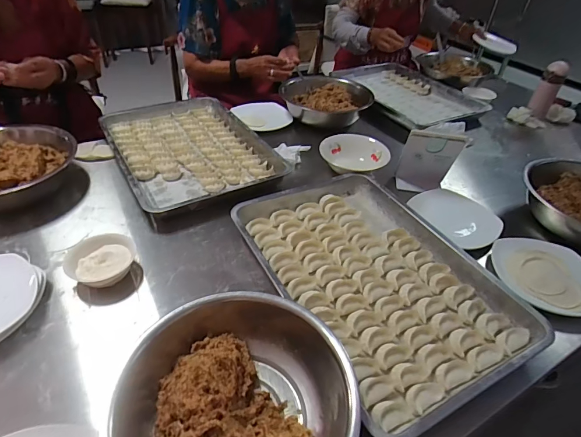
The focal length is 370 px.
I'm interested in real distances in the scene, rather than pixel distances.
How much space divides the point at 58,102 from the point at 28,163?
397mm

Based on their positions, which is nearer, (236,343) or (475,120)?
(236,343)

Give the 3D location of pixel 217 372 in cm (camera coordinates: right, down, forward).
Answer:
(-9.1, 19.1, 46.4)

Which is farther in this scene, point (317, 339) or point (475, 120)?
point (475, 120)

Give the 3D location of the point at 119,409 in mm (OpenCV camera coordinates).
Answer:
(-188, 211, 411)

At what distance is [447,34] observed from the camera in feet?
5.363

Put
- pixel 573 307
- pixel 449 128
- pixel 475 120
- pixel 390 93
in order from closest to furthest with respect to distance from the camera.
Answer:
pixel 573 307 → pixel 449 128 → pixel 475 120 → pixel 390 93

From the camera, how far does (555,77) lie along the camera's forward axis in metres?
1.093

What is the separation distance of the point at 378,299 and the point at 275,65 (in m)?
0.845

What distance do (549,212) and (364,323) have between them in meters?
0.487

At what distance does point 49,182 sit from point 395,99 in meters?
1.051

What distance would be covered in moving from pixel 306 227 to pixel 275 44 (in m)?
0.835

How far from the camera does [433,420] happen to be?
1.458 feet

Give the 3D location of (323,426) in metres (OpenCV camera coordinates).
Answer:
(0.040, 0.257, 0.462)

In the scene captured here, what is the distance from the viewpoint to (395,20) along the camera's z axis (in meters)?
1.456

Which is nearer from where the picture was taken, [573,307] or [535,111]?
[573,307]

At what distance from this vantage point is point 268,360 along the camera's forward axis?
541 mm

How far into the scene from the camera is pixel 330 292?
0.620 meters

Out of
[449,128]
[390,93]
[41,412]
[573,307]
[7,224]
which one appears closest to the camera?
[41,412]

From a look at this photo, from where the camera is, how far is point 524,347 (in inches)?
22.14

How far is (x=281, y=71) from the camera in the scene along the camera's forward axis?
117.4 centimetres

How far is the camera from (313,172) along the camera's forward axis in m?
0.937

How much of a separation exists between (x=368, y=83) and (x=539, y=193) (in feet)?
2.444
